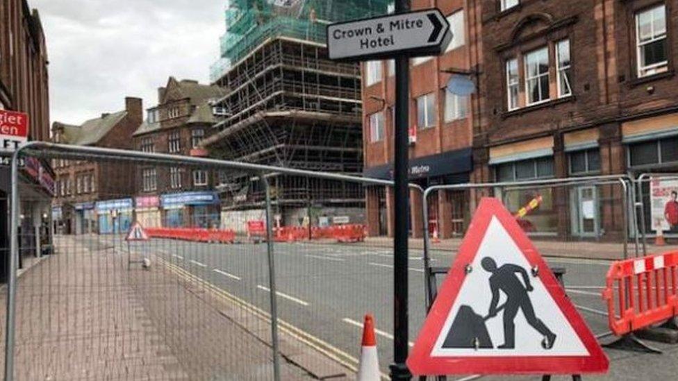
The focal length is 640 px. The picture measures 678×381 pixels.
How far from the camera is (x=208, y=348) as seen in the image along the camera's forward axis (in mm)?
5402

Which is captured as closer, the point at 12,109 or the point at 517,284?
the point at 517,284

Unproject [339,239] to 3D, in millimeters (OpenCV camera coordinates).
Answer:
(4, 536, 7043)

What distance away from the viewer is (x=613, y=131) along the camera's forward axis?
2250 cm

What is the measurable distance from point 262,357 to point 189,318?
3.79ft

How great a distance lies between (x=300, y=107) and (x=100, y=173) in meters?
52.8

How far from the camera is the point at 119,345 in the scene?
506 centimetres

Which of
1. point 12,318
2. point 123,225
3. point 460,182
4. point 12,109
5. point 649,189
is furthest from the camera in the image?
point 460,182

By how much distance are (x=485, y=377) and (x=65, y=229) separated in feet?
13.2

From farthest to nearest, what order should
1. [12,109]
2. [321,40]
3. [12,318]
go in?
1. [321,40]
2. [12,109]
3. [12,318]

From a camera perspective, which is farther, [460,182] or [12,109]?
[460,182]

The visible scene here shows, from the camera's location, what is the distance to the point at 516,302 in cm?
458

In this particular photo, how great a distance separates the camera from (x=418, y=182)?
3562cm

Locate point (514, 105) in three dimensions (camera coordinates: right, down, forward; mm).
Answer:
(7681, -3711, 27953)

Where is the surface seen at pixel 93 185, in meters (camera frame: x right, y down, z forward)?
(-1.68, -0.03, 4.38)

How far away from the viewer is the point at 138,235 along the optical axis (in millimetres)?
4625

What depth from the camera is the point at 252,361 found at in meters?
5.66

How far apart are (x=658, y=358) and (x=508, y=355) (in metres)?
3.12

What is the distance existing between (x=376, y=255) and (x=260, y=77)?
173 feet

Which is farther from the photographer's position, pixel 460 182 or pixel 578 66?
pixel 460 182

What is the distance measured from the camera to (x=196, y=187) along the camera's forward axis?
17.8ft

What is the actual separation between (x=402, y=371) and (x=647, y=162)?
19763 mm

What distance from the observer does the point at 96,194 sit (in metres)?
4.91
